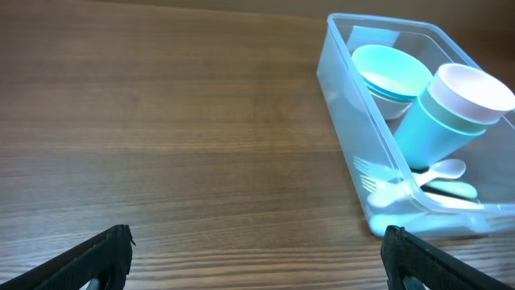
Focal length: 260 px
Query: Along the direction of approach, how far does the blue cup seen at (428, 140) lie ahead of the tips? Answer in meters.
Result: I'd say 0.197 meters.
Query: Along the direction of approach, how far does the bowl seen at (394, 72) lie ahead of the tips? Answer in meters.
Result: I'd say 0.348 meters.
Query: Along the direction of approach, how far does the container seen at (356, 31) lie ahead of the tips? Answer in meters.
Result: I'd say 0.366 meters.
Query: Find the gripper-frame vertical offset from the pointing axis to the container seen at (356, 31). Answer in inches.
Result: Go 2.2 inches up.
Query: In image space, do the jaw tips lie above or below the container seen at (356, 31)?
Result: The jaw tips appear below the container seen at (356, 31) in the image.
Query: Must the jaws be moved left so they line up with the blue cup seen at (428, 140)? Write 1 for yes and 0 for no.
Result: 0
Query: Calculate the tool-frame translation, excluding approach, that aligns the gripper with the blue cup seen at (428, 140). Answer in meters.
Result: You'd move 0.194 meters right and 0.052 meters down.
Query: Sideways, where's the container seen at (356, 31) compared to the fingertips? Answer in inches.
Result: Maybe 6.0 inches right.
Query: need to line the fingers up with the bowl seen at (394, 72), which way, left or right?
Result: Should be right.
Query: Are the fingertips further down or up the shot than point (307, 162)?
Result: The fingertips are further down in the shot.
